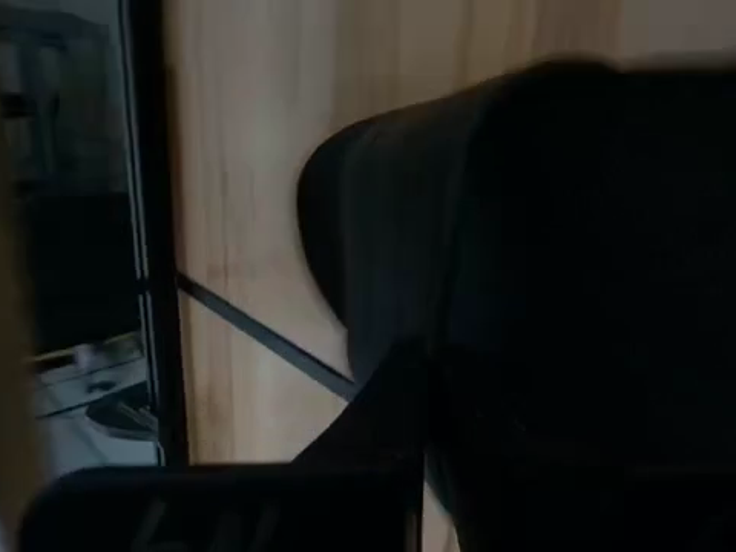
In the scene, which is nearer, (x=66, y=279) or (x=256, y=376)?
(x=256, y=376)

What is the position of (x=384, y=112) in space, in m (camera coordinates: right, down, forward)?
(0.007, -0.067, 0.206)

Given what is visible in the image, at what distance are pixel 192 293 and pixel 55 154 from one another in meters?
2.75

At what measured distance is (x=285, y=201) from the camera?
0.847 ft

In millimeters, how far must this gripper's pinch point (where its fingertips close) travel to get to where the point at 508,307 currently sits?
51

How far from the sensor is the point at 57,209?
6.576 feet

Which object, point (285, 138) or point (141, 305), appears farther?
point (141, 305)

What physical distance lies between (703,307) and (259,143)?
0.707ft

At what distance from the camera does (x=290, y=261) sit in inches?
10.39

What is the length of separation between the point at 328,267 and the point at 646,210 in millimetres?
142

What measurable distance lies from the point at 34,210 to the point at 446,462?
2296mm

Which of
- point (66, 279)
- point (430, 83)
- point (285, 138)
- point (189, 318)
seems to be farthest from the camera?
point (66, 279)

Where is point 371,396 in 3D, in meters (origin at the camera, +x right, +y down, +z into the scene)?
(0.001, 0.019, 0.077)

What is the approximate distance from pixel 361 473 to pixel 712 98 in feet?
0.45

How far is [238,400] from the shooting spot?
325 mm

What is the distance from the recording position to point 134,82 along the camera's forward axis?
32.3 centimetres

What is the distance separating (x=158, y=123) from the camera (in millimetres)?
332

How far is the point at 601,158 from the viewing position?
0.452ft

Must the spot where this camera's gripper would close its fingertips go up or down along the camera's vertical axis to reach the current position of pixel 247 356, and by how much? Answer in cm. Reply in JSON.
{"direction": "down", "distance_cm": 3.0}

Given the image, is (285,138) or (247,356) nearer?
(285,138)

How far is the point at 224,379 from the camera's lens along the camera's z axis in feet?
1.09

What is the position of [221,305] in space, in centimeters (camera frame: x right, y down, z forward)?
(-9.4, 1.9, 32.0)

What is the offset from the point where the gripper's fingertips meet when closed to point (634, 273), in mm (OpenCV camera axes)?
(61, -21, 27)

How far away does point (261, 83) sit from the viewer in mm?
258

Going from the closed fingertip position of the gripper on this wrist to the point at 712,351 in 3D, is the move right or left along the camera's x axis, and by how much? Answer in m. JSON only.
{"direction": "right", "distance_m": 0.079}

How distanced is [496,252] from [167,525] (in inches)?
4.95

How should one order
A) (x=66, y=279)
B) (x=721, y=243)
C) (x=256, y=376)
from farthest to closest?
(x=66, y=279)
(x=256, y=376)
(x=721, y=243)
